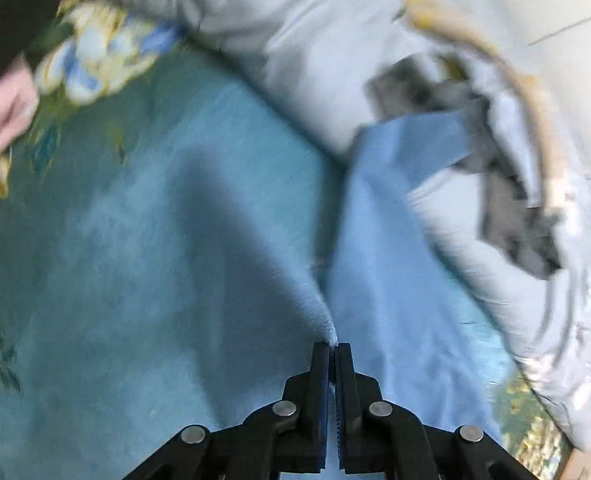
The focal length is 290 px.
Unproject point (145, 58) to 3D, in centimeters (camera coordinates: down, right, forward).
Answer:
(-17.3, -14.4, 21.1)

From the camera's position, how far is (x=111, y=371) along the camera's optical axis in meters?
0.173

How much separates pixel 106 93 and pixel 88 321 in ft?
0.617

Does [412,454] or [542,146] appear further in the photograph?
[542,146]

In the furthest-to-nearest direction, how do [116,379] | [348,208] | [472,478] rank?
[348,208] > [116,379] > [472,478]

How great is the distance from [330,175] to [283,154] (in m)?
0.046

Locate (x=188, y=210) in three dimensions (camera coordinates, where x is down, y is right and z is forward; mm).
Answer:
(-23, -81, 213)

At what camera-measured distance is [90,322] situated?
0.568ft

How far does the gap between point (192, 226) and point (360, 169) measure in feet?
0.473

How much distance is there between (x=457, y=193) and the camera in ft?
0.831

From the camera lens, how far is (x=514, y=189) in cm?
26.6

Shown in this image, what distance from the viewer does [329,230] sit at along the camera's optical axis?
250 millimetres

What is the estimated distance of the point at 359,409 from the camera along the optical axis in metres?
0.072

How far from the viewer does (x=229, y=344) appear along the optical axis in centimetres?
20.0

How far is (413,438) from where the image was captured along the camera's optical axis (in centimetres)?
5.5

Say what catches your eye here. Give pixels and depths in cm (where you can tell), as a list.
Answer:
- blue pants [384,243]
- quilt [303,24]
- dark grey garment [508,195]: 26.6 cm

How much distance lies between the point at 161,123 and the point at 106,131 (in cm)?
4.9
